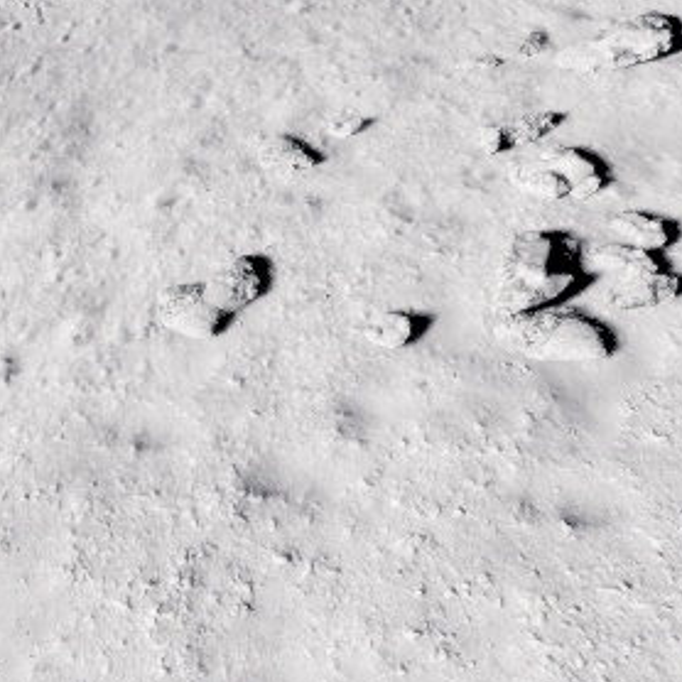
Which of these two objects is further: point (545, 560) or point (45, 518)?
point (45, 518)

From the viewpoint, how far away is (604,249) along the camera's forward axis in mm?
8396

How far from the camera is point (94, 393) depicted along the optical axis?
8.64 meters

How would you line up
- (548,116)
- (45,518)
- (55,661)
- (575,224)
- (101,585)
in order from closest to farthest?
1. (55,661)
2. (101,585)
3. (45,518)
4. (575,224)
5. (548,116)

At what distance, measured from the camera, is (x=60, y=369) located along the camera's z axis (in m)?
9.05

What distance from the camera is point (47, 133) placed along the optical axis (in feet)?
44.1

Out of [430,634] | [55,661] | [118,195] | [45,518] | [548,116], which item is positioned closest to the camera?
[430,634]

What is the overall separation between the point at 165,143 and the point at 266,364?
18.2 feet

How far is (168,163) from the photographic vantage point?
12029 millimetres

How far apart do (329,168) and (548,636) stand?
7.31m

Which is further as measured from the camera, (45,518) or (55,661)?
(45,518)

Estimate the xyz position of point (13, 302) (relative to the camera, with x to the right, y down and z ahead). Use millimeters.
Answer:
(-4034, -457, 10150)

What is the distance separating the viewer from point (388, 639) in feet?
19.3

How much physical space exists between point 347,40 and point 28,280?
7.10m

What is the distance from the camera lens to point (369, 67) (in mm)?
13123

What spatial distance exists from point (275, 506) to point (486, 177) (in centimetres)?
533

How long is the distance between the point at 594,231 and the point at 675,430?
3023 mm

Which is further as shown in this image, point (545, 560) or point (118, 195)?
point (118, 195)

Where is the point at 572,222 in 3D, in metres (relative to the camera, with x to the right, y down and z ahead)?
(2.75, -1.39, 9.08)

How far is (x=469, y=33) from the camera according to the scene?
13616 mm

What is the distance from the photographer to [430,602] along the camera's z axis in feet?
19.7

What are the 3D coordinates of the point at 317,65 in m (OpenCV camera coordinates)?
(-0.35, -4.64, 13.45)

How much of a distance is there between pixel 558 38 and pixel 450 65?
1864 mm
